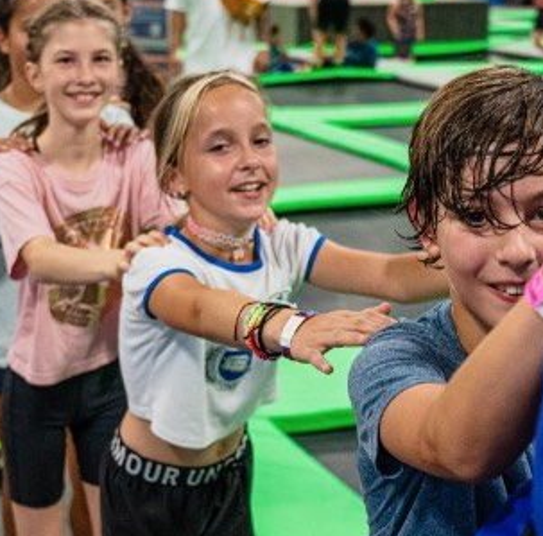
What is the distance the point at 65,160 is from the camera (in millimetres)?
2858

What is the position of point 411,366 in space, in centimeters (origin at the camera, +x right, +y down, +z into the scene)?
(12, 9, 121)

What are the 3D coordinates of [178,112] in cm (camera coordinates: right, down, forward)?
(-15, -25, 223)

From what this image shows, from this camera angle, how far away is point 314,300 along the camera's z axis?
19.0 feet

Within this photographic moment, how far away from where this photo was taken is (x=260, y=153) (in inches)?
86.6

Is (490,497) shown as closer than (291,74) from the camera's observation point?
Yes

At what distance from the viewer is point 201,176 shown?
7.13 feet

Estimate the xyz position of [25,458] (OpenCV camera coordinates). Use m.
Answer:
(-0.49, 0.38, 2.82)

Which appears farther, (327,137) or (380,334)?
(327,137)

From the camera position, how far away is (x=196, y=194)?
7.21ft

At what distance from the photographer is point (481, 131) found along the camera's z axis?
129 cm

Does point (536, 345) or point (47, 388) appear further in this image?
point (47, 388)

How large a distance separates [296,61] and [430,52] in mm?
1858

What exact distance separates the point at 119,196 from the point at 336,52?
11.9m

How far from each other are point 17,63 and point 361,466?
2.19 meters

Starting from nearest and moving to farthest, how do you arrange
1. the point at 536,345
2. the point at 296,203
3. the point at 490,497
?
the point at 536,345
the point at 490,497
the point at 296,203

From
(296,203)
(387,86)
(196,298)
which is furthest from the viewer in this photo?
(387,86)

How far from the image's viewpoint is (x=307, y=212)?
6.99 m

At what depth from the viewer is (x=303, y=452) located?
4.13 metres

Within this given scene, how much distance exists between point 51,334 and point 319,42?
11.9 m

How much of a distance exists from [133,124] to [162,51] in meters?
7.14

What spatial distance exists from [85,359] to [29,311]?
0.15m

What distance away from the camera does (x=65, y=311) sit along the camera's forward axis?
9.28 ft
